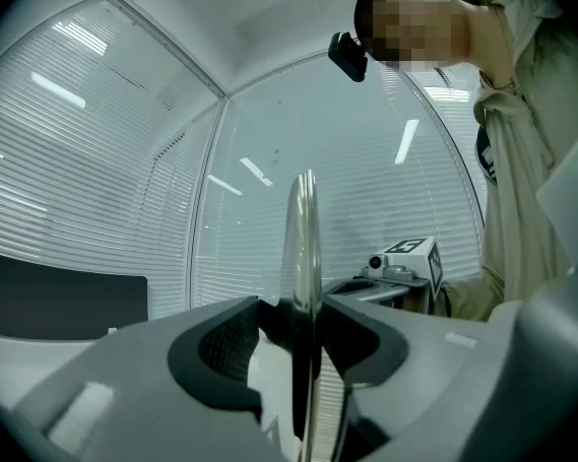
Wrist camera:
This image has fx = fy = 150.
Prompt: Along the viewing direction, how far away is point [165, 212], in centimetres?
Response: roughly 62.6 cm

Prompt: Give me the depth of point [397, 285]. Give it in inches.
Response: roughly 5.7 in

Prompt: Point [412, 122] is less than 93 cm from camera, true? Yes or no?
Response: yes

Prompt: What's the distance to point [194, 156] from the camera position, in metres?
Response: roughly 0.829 m

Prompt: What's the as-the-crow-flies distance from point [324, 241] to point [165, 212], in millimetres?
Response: roughly 738 mm

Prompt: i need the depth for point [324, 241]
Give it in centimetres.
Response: roughly 48.0 cm

